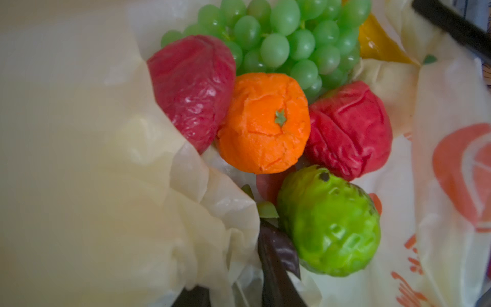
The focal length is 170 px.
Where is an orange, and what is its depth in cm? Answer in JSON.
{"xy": [265, 124], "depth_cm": 9.4}
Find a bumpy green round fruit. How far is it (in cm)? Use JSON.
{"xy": [329, 223], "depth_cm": 9.7}
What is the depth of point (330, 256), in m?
0.097
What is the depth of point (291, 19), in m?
0.101
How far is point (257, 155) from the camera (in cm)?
9.4
